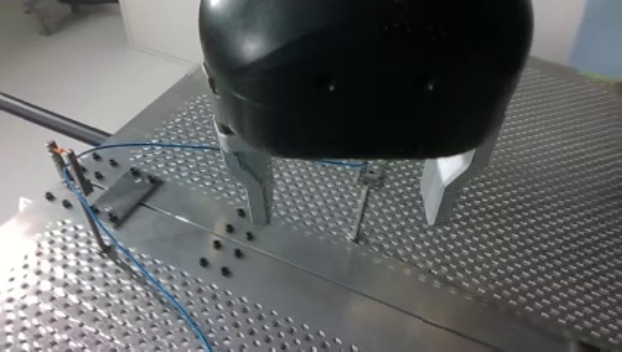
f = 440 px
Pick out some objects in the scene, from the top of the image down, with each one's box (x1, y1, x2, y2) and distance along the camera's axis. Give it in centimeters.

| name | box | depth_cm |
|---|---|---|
| thin metal rod | [0, 92, 110, 147] | 75.7 |
| metal bracket | [92, 167, 163, 227] | 60.5 |

